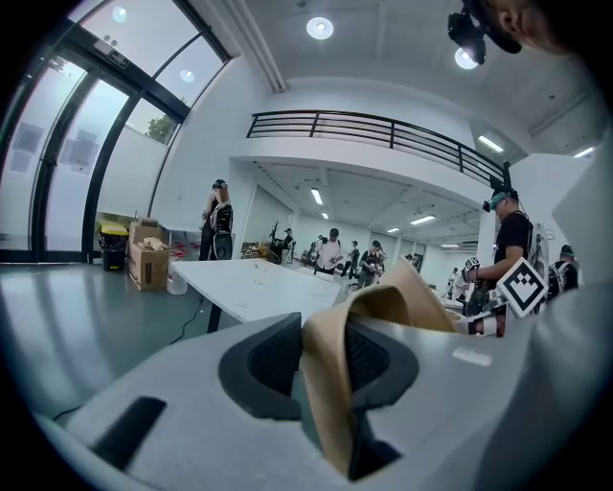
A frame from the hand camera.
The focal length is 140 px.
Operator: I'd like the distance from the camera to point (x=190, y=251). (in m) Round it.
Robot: That's 1.9 m.
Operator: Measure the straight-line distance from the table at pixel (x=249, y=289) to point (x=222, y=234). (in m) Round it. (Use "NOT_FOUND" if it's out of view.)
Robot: Close to 1.7 m.
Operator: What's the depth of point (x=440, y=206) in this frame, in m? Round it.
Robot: 2.9 m, roughly.
